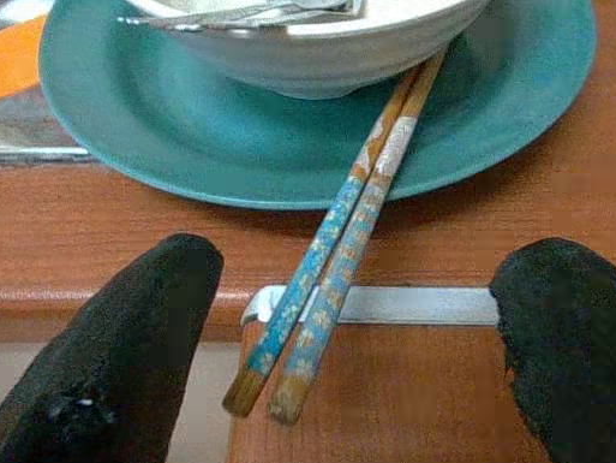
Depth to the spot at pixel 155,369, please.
approximately 71 millimeters
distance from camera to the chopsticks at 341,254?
approximately 134 millimeters
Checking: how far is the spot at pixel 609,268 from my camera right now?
approximately 85 millimeters
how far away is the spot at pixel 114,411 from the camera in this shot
approximately 62 millimeters
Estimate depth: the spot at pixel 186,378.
approximately 83 millimeters
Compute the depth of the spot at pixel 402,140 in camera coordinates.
approximately 156 millimeters
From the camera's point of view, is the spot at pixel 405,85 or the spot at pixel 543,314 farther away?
the spot at pixel 405,85
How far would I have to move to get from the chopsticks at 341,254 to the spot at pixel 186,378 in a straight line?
approximately 62 millimeters
